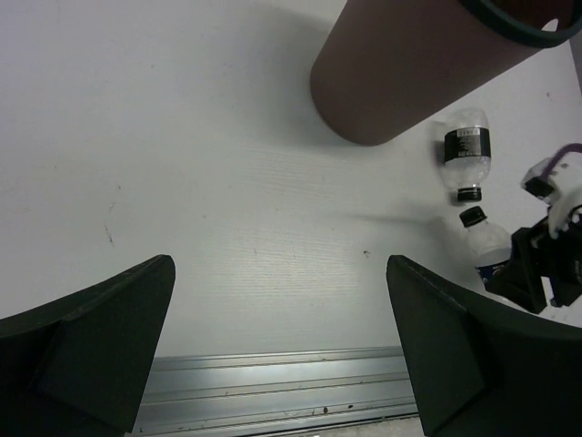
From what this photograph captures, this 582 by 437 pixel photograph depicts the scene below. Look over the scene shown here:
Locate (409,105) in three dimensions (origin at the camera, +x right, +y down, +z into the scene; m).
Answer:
(0.124, -0.126, 0.376)

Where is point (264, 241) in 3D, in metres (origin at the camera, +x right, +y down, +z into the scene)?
(-0.034, 0.021, 0.408)

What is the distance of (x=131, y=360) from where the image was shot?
112mm

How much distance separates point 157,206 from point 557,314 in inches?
23.78

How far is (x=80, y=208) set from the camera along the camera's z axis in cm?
35.0

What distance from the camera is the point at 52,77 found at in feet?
1.205

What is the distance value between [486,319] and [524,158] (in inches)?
25.27

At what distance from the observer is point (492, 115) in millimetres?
596

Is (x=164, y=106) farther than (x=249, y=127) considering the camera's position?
No

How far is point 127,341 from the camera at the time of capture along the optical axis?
0.110 m

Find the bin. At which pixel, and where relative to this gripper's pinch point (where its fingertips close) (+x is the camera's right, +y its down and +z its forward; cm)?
[409,73], offset (11.6, -15.8, 18.4)

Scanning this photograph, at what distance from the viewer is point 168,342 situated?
1.154 feet

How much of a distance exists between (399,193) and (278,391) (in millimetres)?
297

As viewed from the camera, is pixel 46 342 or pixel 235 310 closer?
pixel 46 342

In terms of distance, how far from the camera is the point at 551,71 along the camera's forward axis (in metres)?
0.684

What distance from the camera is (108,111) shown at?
379 millimetres

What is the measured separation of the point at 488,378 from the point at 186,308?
1.093 ft

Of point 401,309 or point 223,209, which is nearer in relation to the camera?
point 401,309
